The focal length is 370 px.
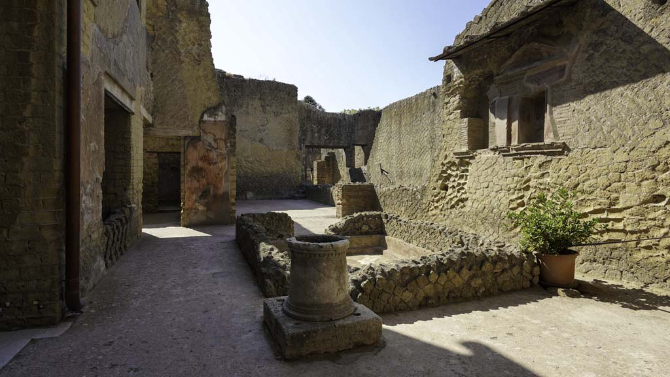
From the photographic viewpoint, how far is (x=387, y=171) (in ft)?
61.7

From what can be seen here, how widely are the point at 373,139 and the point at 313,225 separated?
436 inches

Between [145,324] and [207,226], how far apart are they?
5.88 metres

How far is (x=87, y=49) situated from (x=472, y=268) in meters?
5.07

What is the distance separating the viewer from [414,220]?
894cm

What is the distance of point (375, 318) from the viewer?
297 centimetres

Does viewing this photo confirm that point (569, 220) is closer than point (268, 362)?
No

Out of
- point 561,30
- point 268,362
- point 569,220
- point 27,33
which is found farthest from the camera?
point 561,30

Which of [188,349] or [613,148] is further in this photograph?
[613,148]

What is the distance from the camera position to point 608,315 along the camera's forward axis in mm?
3902

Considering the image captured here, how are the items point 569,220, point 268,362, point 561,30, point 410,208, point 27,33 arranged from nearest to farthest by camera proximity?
point 268,362, point 27,33, point 569,220, point 561,30, point 410,208

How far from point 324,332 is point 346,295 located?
40cm

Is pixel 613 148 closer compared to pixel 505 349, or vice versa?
pixel 505 349

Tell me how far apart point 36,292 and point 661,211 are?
7159 mm

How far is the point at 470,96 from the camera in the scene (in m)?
8.80

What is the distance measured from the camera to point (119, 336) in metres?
2.99

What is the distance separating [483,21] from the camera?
8039 mm

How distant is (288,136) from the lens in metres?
19.6

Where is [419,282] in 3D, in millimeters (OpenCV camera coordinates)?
(987, 1102, 4285)

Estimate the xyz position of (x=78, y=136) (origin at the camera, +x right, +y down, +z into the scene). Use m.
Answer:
(-2.37, -0.48, 3.37)

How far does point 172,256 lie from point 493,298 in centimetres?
481

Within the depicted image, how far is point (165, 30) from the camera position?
847 cm

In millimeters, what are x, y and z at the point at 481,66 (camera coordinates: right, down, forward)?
(3276, -2734, 8180)
